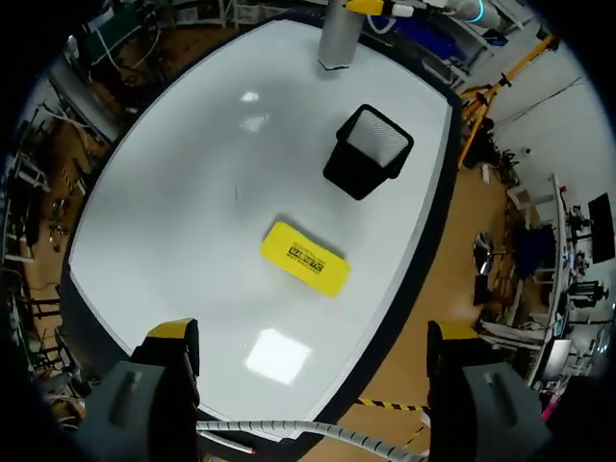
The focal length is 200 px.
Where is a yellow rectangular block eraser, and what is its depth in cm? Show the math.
Position in the image: (285, 247)
Opposite edges: (267, 236), (343, 284)
Apparent size = √((343 − 267)² + (284 − 236)²) = 90 px
Real size ≈ 10.9 cm
Depth = focal length × real size ÷ apparent size = 200 × 10.9 ÷ 90 = 24.2 cm
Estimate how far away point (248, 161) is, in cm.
27.5
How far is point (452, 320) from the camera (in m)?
1.15
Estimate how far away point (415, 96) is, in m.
0.36
